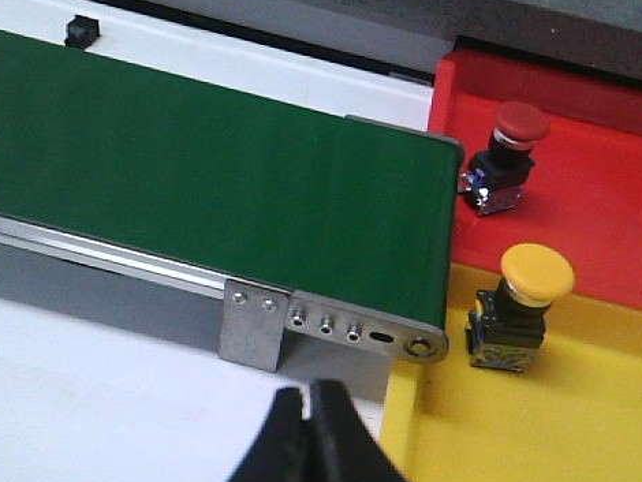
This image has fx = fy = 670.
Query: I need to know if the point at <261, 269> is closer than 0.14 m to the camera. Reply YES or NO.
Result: NO
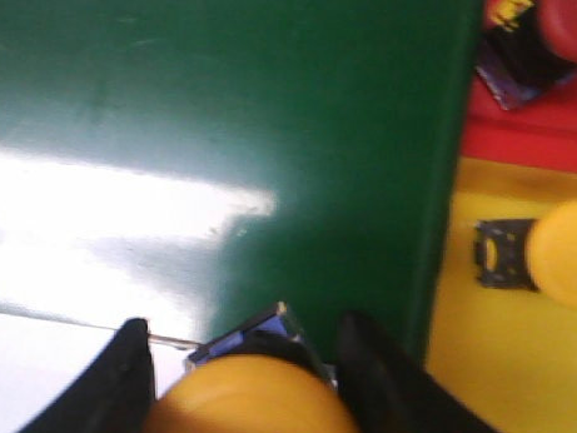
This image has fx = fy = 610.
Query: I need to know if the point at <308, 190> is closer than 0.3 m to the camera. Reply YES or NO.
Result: YES
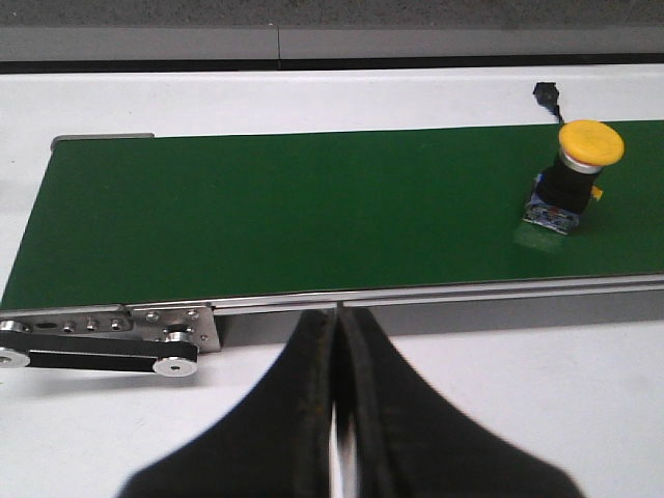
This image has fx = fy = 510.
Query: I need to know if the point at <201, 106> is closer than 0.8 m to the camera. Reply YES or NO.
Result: YES
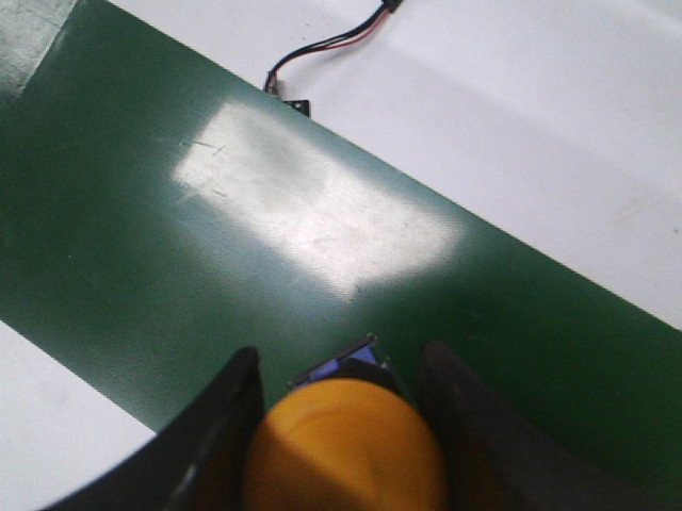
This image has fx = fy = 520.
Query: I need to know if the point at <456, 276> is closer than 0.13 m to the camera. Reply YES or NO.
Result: NO
